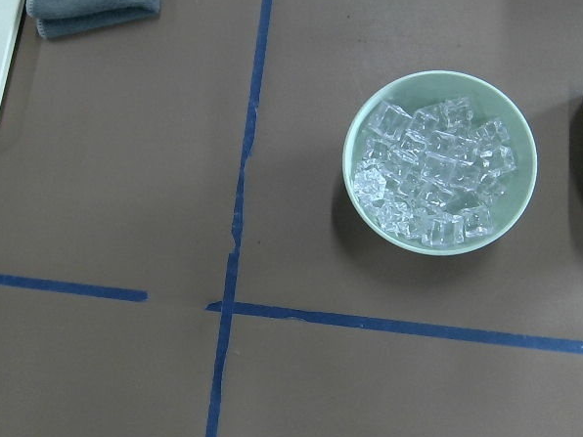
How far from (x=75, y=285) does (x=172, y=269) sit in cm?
9.0

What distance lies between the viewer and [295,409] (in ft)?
1.219

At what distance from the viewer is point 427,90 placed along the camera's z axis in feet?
1.147

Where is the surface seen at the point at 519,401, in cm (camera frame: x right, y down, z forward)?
(17.8, 14.3, 35.4)

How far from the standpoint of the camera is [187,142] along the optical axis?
1.343ft

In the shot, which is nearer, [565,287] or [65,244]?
[565,287]

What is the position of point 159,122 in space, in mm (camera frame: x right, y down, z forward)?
(-121, -88, 414)

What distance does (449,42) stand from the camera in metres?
0.394

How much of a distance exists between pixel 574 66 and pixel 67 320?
491 mm

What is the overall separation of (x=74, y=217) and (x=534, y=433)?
42.5cm

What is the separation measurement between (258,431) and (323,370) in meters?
0.073

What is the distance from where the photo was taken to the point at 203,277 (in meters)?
0.393

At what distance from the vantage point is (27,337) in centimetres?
40.4

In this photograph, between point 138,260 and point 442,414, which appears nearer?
point 442,414

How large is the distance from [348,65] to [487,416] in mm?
313

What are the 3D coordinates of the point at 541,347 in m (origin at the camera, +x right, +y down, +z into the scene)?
(0.197, 0.102, 0.357)

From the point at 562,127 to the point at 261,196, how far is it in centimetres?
26.0

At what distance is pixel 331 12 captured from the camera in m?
0.409

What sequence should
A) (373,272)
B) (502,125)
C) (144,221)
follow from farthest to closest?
(144,221), (373,272), (502,125)

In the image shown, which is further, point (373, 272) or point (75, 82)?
point (75, 82)

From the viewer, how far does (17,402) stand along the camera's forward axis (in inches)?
15.68

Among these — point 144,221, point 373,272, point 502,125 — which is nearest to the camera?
point 502,125

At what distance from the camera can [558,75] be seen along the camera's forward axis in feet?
1.248
